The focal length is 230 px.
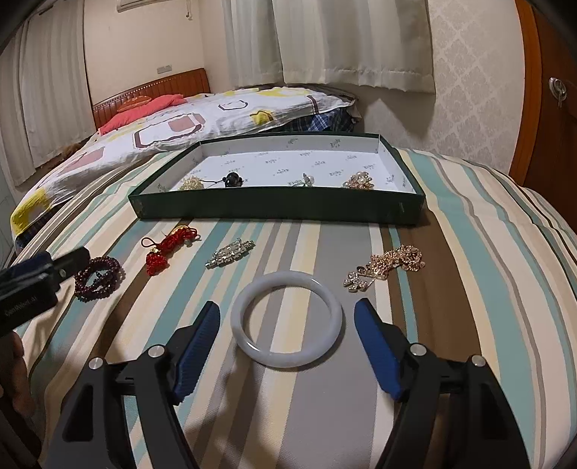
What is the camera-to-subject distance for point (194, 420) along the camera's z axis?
0.087 meters

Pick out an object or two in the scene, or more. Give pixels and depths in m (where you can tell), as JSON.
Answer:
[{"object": "green tray", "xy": [278, 207], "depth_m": 0.215}, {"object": "rose-gold chain", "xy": [390, 265]}, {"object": "white bangle", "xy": [288, 324]}, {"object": "silver brooch", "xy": [231, 253], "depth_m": 0.185}]

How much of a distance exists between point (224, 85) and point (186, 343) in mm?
2589

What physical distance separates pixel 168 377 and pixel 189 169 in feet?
1.200

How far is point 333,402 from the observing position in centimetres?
9.5

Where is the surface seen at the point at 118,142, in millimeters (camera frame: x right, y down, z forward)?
(-603, -338, 606)

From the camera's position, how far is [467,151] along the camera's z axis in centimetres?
59.0

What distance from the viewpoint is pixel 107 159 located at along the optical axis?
0.518 metres

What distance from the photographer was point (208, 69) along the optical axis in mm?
2076

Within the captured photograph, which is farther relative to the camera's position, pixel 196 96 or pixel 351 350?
pixel 196 96

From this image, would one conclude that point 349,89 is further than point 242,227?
Yes

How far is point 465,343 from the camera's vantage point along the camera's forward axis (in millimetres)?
105

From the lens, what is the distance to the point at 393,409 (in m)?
0.086

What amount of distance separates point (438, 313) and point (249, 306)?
132 mm

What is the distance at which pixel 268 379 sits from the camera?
0.108 m

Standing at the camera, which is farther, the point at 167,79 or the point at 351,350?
the point at 167,79

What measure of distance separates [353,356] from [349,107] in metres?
1.025

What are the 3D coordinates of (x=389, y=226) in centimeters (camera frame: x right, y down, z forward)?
(9.7, -0.9, 20.6)
